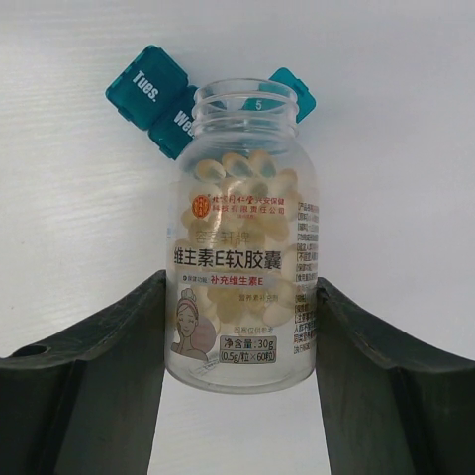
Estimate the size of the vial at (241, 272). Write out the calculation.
True span ≈ 9.1 cm
Opposite edges: (239, 392), (246, 80)
Apparent span = sqrt((246 - 239)^2 + (392 - 80)^2) = 312 px
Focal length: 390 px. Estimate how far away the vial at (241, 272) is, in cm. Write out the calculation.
Distance from the camera = focal length * true span / apparent span = 390 * 9.1 / 312 = 11.4 cm
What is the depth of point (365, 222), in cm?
26.8
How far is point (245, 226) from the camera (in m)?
0.107
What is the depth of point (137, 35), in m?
0.222
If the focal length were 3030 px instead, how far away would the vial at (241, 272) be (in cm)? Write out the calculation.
Distance from the camera = focal length * true span / apparent span = 3030 * 9.1 / 312 = 88.4 cm
